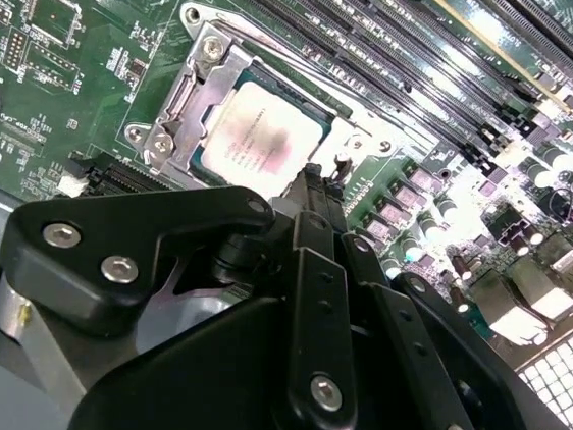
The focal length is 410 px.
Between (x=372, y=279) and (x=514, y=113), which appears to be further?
(x=514, y=113)

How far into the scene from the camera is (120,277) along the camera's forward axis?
0.07 meters

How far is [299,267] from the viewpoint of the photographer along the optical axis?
90 millimetres

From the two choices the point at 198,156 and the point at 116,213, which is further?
the point at 198,156

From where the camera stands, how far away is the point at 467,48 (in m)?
0.15

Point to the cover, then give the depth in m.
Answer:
(177, 108), 0.165 m

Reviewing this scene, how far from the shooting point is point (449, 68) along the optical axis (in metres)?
0.16

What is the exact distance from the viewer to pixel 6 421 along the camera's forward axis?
0.417ft

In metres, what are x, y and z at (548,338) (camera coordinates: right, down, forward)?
(0.125, 0.059, 0.191)

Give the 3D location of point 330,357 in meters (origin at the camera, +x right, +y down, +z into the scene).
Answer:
(0.008, 0.025, 0.069)

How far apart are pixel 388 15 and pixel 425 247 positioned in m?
0.11

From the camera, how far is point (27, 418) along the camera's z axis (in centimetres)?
13.1

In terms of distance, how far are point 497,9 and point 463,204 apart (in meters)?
0.08

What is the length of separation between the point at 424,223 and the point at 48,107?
177 mm

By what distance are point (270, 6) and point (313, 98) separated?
3.7 centimetres

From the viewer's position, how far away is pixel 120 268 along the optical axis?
0.233 ft

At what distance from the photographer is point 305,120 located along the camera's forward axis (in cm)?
16.5

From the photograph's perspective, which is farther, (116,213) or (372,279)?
(372,279)
